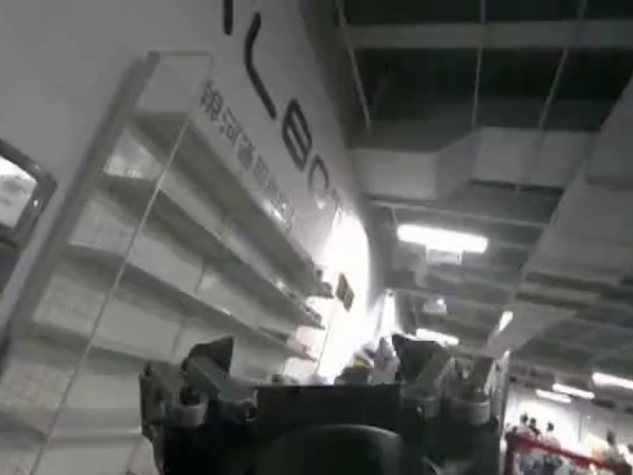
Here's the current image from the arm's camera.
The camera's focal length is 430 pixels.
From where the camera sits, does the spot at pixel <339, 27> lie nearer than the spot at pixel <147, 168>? No
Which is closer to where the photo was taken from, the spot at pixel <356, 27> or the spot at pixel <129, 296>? The spot at pixel <129, 296>
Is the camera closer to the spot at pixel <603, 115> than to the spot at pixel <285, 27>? No
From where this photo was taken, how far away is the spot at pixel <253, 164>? 10.5 ft
